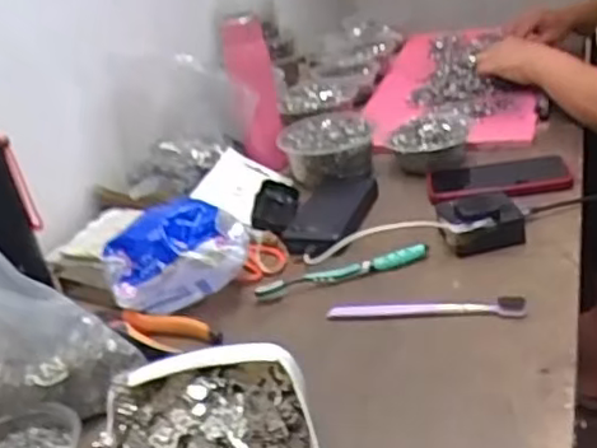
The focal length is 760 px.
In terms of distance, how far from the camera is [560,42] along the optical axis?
48.34 inches

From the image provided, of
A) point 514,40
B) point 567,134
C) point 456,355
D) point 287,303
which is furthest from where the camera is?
point 514,40

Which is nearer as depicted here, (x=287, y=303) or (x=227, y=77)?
(x=287, y=303)

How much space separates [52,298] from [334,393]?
0.262 meters

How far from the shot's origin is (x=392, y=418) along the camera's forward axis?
1.966 ft

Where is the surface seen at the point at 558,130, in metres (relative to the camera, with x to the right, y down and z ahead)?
(0.347, -0.125, 1.011)

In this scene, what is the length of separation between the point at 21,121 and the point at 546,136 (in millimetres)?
708

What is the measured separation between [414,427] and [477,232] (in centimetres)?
26.4

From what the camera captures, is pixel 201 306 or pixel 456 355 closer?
pixel 456 355

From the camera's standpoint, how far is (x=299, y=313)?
746mm

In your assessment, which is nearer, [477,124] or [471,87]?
[477,124]

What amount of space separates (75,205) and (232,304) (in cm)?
42.3

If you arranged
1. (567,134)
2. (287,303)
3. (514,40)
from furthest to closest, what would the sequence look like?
(514,40), (567,134), (287,303)

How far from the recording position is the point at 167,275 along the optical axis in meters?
0.750

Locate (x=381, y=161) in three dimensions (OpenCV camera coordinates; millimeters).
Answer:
(106, -81, 975)

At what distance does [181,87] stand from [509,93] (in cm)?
48.3

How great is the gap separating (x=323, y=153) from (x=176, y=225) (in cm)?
28.6

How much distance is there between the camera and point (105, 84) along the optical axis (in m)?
1.026

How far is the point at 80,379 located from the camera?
2.051ft

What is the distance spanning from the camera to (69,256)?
898 millimetres

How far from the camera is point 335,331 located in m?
0.712

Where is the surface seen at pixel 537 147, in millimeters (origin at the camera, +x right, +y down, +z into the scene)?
(311, -100, 983)

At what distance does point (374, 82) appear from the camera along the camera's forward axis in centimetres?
129.1
